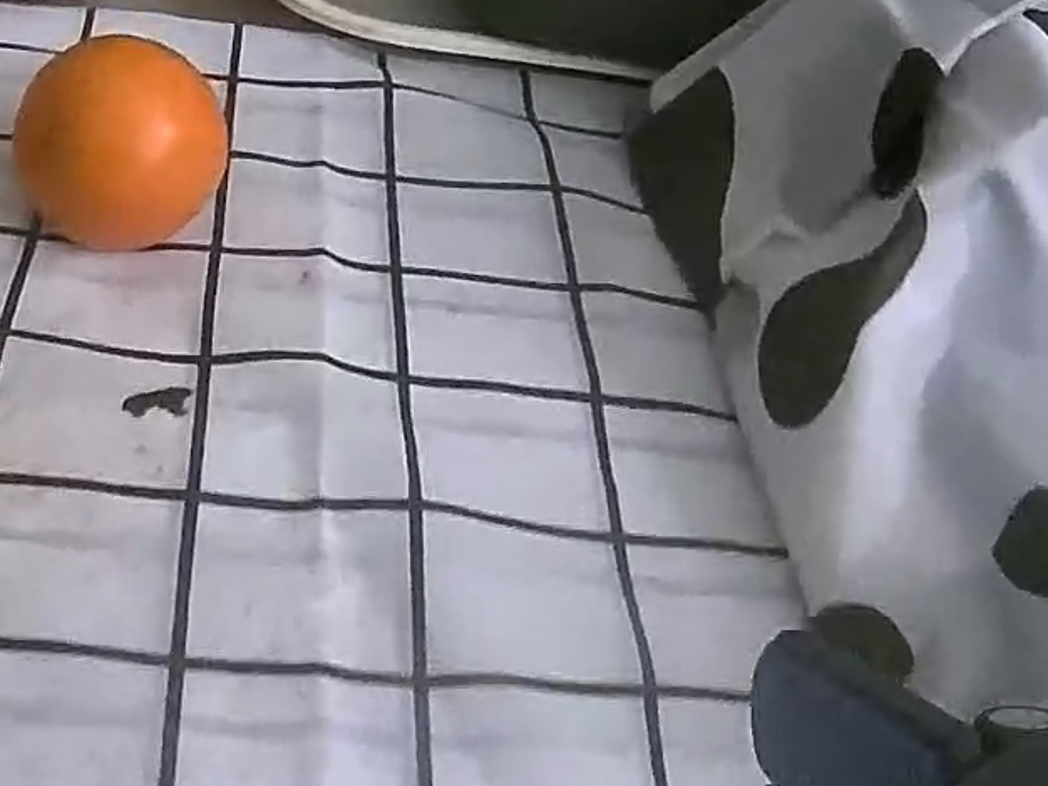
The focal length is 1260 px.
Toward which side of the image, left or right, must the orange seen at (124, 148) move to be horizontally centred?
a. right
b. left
a
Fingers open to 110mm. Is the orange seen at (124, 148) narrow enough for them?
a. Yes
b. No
a
